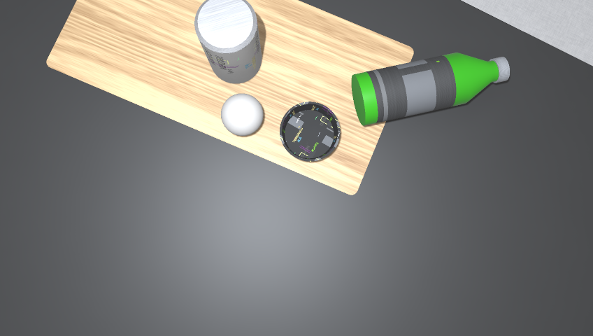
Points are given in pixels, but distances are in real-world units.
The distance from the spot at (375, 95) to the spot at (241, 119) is 16 cm.
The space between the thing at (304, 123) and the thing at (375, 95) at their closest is 3 cm.
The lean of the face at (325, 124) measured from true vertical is 90 degrees.
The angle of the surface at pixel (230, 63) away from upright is 0 degrees.
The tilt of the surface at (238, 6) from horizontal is 0 degrees.
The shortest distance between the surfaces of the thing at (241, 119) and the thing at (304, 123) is 2 cm.
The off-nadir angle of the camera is 7 degrees.
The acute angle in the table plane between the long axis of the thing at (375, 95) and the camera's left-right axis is 13 degrees.
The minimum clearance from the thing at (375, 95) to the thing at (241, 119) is 12 cm.
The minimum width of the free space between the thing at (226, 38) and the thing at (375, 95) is 11 cm.
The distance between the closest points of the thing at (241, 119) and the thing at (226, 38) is 2 cm.
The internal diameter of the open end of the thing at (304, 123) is 7 cm.
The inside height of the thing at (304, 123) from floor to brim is 2 cm.
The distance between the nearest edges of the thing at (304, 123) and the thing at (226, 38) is 6 cm.
